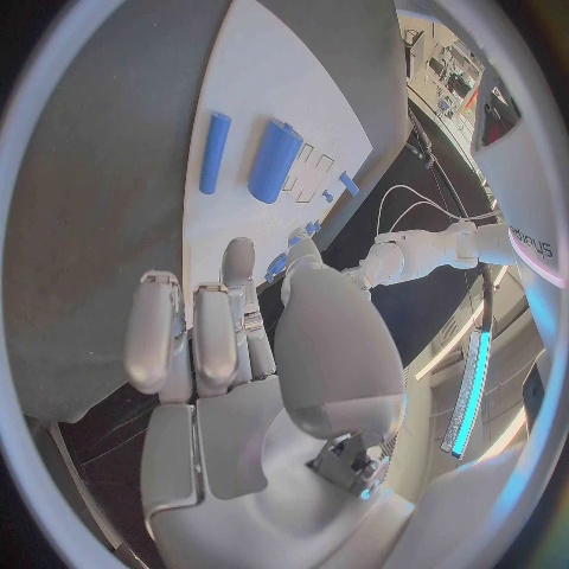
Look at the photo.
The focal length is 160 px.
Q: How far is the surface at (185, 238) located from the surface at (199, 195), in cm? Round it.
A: 4
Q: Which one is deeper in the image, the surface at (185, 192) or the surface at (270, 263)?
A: surface at (270, 263)
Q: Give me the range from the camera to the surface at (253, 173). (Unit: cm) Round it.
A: 14
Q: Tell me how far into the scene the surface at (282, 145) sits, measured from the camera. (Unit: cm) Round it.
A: 11
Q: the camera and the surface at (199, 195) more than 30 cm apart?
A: no
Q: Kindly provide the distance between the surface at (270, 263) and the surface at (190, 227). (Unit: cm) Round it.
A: 25
